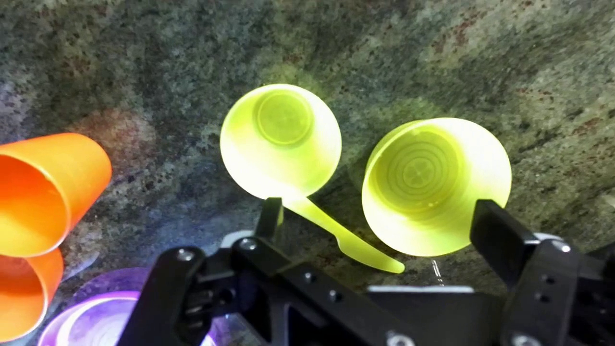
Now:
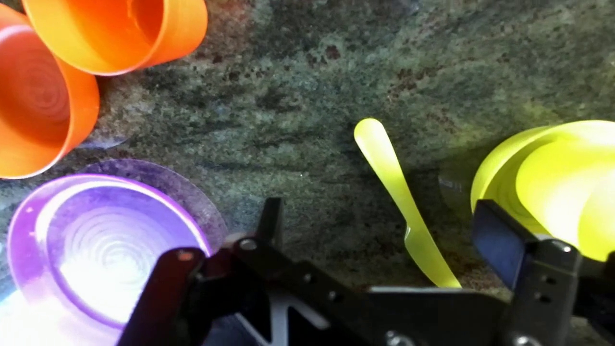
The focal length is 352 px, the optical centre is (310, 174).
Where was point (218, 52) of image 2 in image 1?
[129, 173]
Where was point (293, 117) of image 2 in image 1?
[210, 195]
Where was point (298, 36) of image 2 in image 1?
[182, 137]
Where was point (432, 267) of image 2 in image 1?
[370, 258]
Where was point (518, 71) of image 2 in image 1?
[359, 94]
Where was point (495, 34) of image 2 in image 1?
[328, 75]
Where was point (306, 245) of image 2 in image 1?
hidden
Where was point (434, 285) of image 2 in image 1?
[380, 270]
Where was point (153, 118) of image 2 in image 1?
[105, 241]
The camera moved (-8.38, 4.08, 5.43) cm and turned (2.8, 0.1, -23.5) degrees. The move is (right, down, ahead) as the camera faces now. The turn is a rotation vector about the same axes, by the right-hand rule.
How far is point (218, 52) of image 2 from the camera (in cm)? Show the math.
Match in image 1: (129, 173)
Lens distortion: small
Without the rotation = (129, 173) rotated by (-2.8, -0.1, 23.5) degrees = (141, 118)
Disparity in x = 141 - 218 = -77 px
Pixels from centre = 141 - 310 = -169 px
Depth = (focal length * move right - pixels from centre * move ahead) / disparity = (352 * (-8.38) - (-169) * 5.43) / (-77) = (-2949.76 - (-917.67)) / (-77) = -2032.09 / (-77) = 26.4 cm
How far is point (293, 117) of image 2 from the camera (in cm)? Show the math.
Match in image 1: (210, 195)
Lens distortion: small
Without the rotation = (210, 195) rotated by (-2.8, -0.1, 23.5) degrees = (206, 170)
Disparity in x = 206 - 293 = -87 px
Pixels from centre = 206 - 310 = -104 px
Depth = (focal length * move right - pixels from centre * move ahead) / disparity = (352 * (-8.38) - (-104) * 5.43) / (-87) = (-2949.76 - (-564.72)) / (-87) = -2385.04 / (-87) = 27.4 cm
